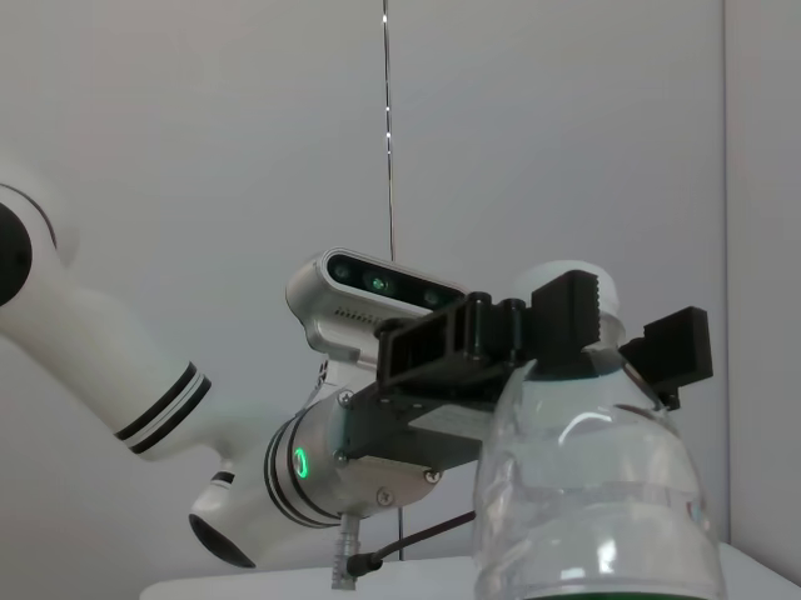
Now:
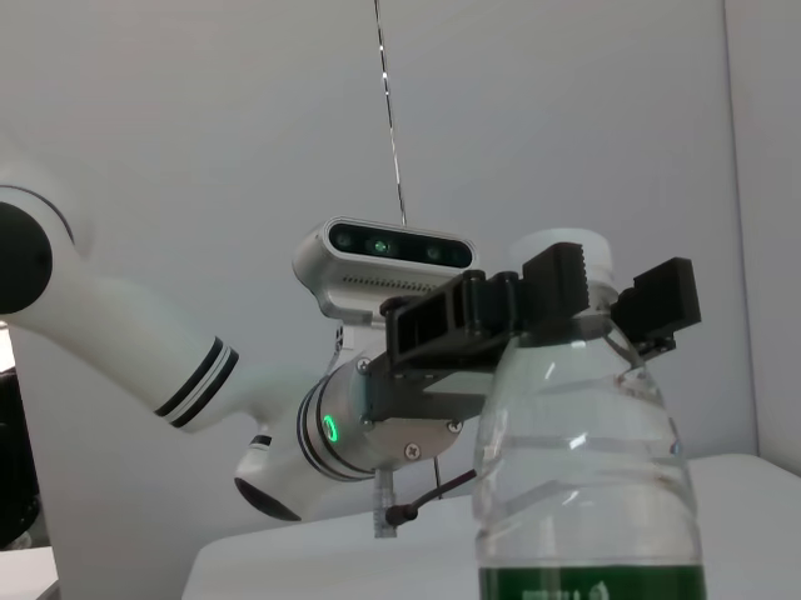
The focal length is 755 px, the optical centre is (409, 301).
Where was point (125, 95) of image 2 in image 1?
[126, 114]
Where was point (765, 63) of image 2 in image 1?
[762, 148]
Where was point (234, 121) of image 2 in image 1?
[233, 151]
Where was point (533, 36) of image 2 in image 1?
[537, 101]
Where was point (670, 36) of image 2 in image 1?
[670, 115]
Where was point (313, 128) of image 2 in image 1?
[311, 166]
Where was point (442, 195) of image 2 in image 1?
[433, 246]
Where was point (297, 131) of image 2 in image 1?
[294, 168]
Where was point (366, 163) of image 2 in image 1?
[360, 206]
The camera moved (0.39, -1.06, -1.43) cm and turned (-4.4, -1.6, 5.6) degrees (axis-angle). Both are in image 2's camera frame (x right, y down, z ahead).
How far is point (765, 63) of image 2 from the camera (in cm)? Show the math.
Same point in image 1: (762, 148)
Lens distortion: small
With the camera's turn undone = (762, 148) rotated by (4.4, 1.6, -5.6) degrees = (776, 48)
Parallax in y = 48 - 63 = -15 px
Pixels from centre = 48 - 301 = -253 px
Depth = (focal length * move down - pixels from centre * move ahead) / parallax = (755 * (-1.06) - (-253) * (-1.43)) / (-15) = (-800.3 - 361.79) / (-15) = -1162.09 / (-15) = 77.5 cm
